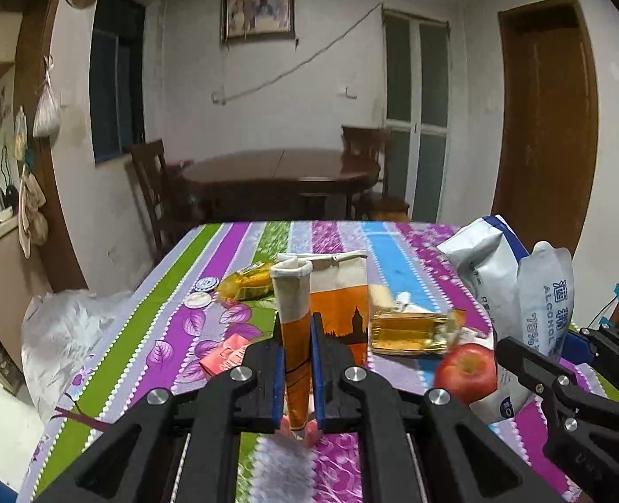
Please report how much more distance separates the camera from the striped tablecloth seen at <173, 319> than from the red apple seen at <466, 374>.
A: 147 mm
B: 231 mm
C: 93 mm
A
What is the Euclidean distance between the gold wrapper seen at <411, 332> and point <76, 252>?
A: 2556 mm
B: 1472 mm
B
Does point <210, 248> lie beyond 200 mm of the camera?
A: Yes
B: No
A
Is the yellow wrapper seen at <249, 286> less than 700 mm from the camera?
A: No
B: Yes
B
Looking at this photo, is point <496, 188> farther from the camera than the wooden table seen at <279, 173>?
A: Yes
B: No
A
